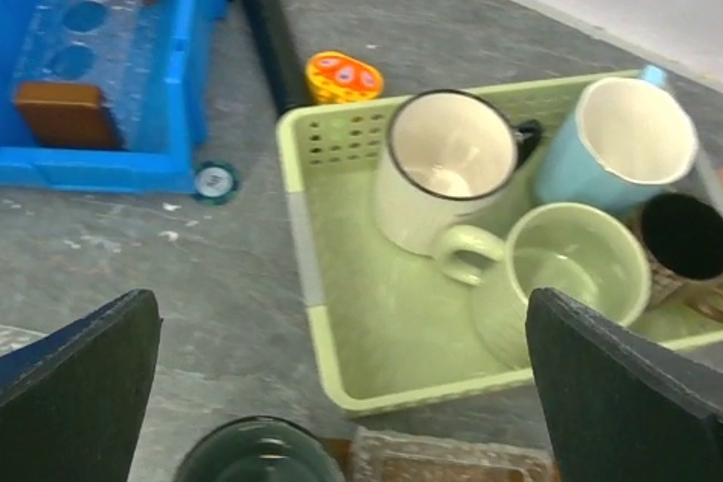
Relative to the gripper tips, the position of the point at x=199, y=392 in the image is lower.
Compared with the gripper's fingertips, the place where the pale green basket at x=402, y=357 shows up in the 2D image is lower.
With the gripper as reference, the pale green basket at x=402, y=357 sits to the right.
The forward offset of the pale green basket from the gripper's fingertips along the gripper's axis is 13.9 cm.
